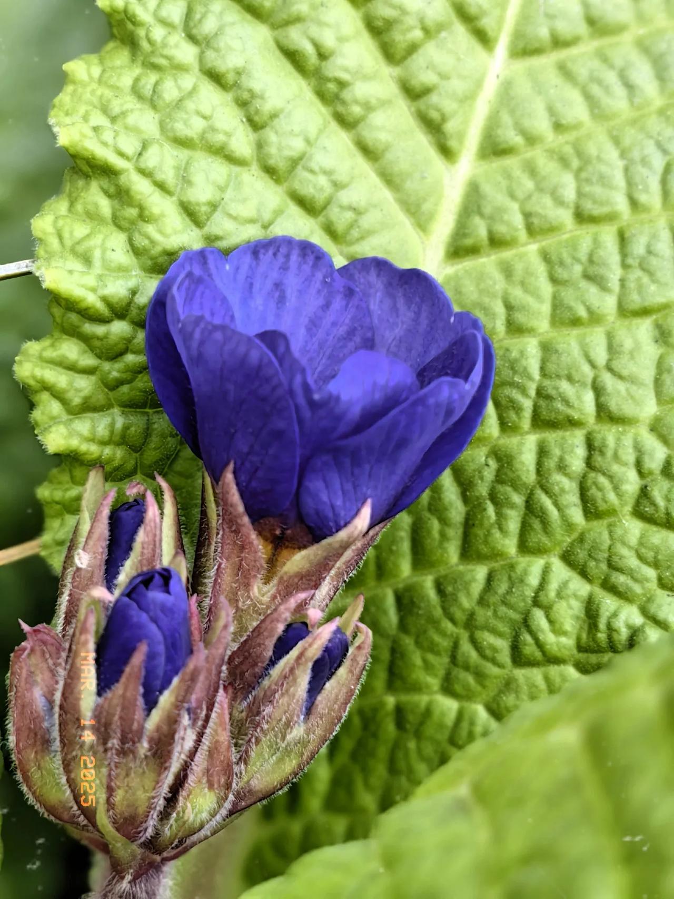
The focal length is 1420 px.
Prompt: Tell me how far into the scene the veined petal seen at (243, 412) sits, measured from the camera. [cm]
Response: About 10 centimeters

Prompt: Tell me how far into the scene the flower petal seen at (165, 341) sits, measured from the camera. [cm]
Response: About 10 centimeters

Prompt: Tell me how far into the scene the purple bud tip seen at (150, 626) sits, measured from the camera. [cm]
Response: About 9 centimeters

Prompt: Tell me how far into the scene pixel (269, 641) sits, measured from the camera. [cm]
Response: About 10 centimeters

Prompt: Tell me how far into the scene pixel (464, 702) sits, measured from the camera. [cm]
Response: About 12 centimeters

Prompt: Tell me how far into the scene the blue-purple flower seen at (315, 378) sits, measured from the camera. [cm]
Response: About 11 centimeters

